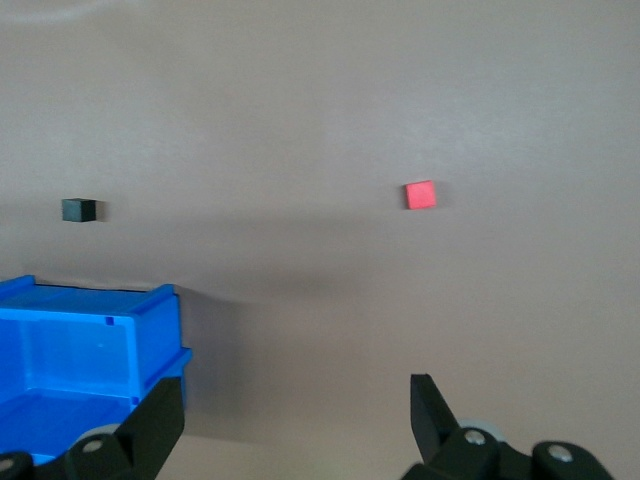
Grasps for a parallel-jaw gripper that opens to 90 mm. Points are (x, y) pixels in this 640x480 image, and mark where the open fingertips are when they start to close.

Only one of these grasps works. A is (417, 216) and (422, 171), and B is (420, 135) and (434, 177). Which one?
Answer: A

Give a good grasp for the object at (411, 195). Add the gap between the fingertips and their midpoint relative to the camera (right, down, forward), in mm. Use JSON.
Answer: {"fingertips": [[400, 198], [439, 190]], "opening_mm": 57, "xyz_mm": [140, -68, 558]}

